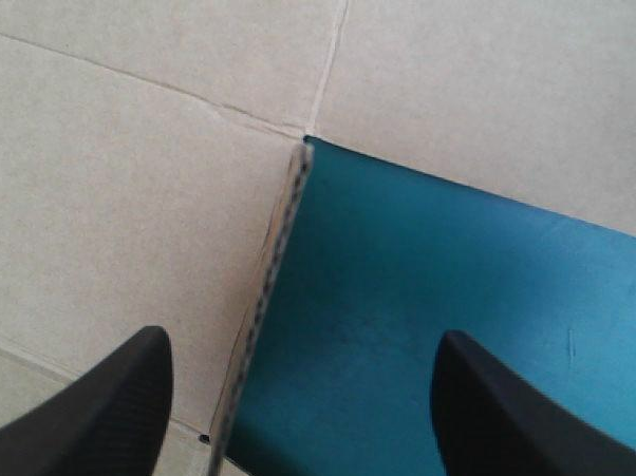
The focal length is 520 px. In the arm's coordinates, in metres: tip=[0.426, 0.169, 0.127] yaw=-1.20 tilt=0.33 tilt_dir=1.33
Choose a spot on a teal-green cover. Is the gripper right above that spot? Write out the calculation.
Teal-green cover: pixel (403, 273)
Where the gripper would land: (335, 312)
Error right in the picture ≈ 0.020 m
Error up in the picture ≈ 0.015 m
Picture right, in the arm's axes = (cos(yaw), sin(yaw)) = (cos(-1.20), sin(-1.20)) = (0.362, -0.932)
Picture up, in the arm's axes = (-sin(yaw), cos(yaw)) = (0.932, 0.362)
Move = error right × picture right + error up × picture up = 0.020 × (0.362, -0.932) + 0.015 × (0.932, 0.362) = (0.021, -0.013) m
Goal = tip + move = (0.426, 0.169) + (0.021, -0.013) = (0.447, 0.156) m
Distance to move = √(0.021² + (-0.013)²) = 0.025 m
Lined up (within 0.02 m)? 0.025 ≥ 0.02, so no
